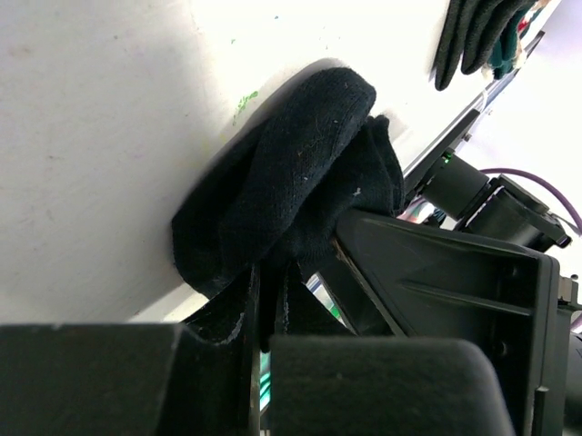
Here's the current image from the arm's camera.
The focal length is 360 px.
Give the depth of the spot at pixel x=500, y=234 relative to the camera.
367 millimetres
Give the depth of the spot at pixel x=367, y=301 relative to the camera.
178 millimetres
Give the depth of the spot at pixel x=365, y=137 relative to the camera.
141 millimetres
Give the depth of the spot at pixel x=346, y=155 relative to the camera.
140 millimetres
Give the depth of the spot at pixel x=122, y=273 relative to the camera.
98 millimetres
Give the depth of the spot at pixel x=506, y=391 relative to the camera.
129 millimetres
